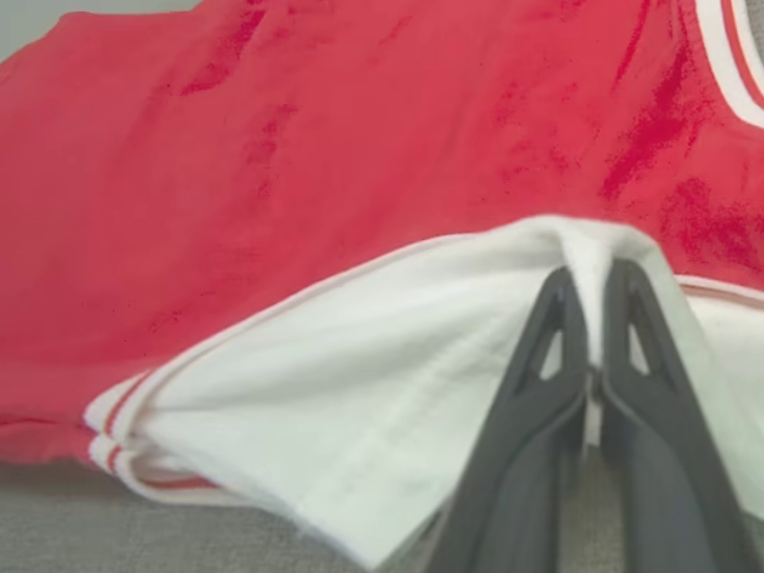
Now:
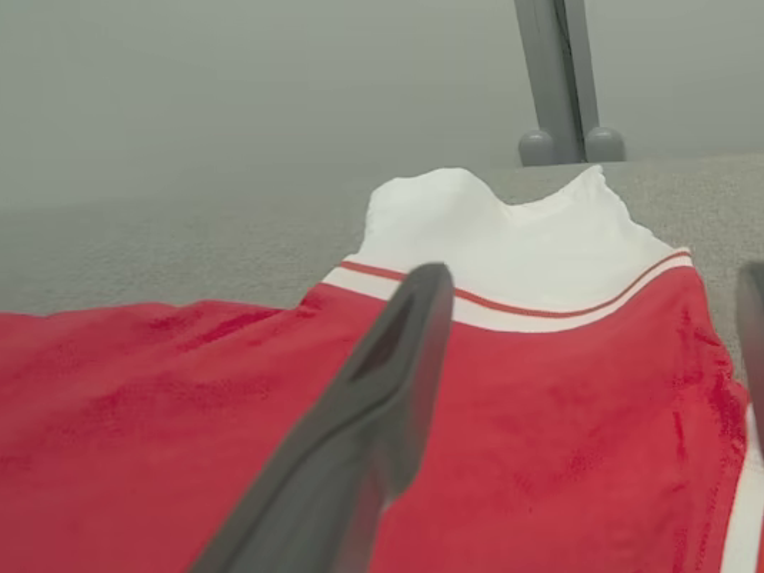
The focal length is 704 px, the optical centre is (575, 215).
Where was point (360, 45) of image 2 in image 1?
out of view
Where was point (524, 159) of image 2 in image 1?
out of view
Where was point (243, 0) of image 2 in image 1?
out of view
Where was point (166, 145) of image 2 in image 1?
out of view
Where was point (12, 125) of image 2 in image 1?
out of view
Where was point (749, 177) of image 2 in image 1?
out of view
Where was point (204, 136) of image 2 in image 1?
out of view
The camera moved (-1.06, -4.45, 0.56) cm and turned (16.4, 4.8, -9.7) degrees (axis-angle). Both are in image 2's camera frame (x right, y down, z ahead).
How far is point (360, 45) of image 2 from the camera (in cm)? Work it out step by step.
In image 1: out of view, so can't triangulate
Depth by eye ≈ 72.3 cm
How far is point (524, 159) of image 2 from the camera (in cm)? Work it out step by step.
In image 1: out of view, so can't triangulate
Depth by eye ≈ 77.3 cm
